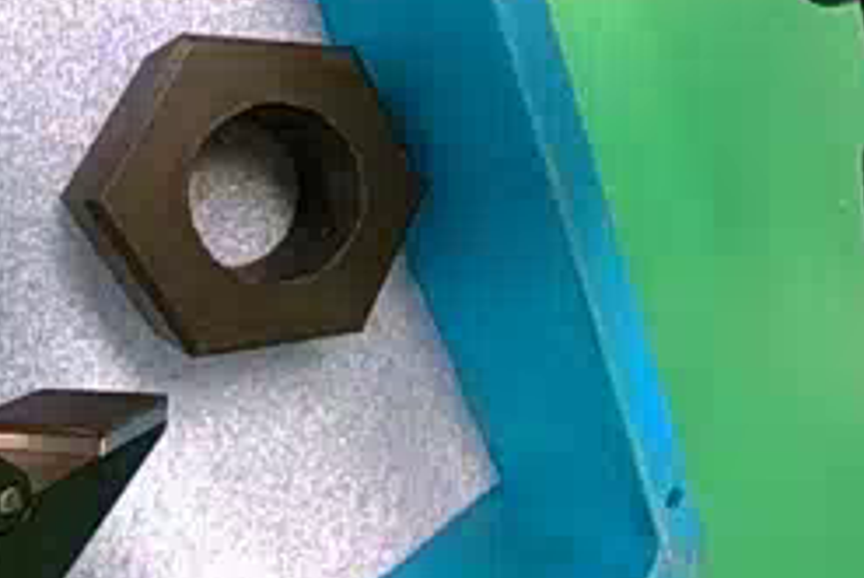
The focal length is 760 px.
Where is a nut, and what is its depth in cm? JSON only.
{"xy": [274, 75], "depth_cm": 22.7}
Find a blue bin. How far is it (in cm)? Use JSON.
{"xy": [557, 187], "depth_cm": 21.7}
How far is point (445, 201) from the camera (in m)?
0.257
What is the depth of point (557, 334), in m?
0.240
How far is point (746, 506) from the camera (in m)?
0.436
